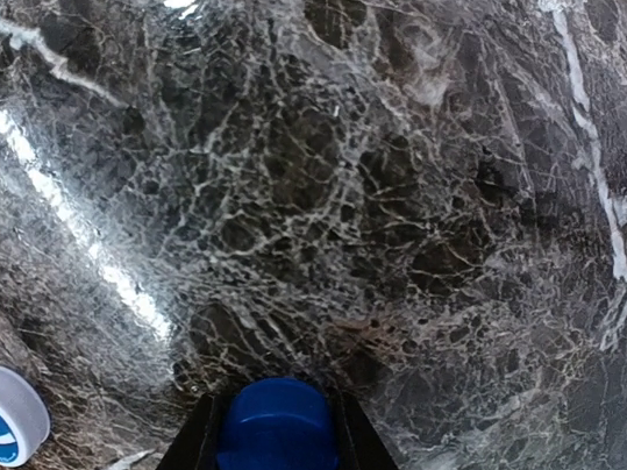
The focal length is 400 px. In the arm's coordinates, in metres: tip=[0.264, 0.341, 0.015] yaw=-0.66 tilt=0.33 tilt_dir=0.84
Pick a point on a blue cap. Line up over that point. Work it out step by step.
Blue cap: pixel (278, 443)
Where the gripper would land: (277, 411)
Gap right in the image ≈ 0.000 m
Gap up in the image ≈ 0.001 m
Image right, in the arm's axes = (cos(yaw), sin(yaw)) = (cos(-0.66), sin(-0.66)) = (0.790, -0.613)
Image up, in the arm's axes = (-sin(yaw), cos(yaw)) = (0.613, 0.790)
Move = gap right · image right + gap up · image up = 0.000 · (0.790, -0.613) + 0.001 · (0.613, 0.790) = (0.001, 0.001) m
New position = tip + move = (0.264, 0.341) + (0.001, 0.001) = (0.265, 0.342) m
Distance to move = √(0.001² + 0.001²) = 0.001 m
Lined up already (within 0.02 m)? 0.001 < 0.02, so yes
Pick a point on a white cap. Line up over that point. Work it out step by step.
White cap: pixel (1, 417)
Where the gripper would land: (277, 411)
Gap right in the image ≈ -0.077 m
Gap up in the image ≈ -0.004 m
Image right, in the arm's axes = (cos(yaw), sin(yaw)) = (cos(-0.66), sin(-0.66)) = (0.790, -0.613)
Image up, in the arm's axes = (-sin(yaw), cos(yaw)) = (0.613, 0.790)
Move = gap right · image right + gap up · image up = -0.077 · (0.790, -0.613) + (-0.004) · (0.613, 0.790) = (-0.063, 0.044) m
New position = tip + move = (0.264, 0.341) + (-0.063, 0.044) = (0.201, 0.385) m
Distance to move = √((-0.063)² + 0.044²) = 0.077 m
Lined up already (within 0.02 m)? 0.077 ≥ 0.02, so no
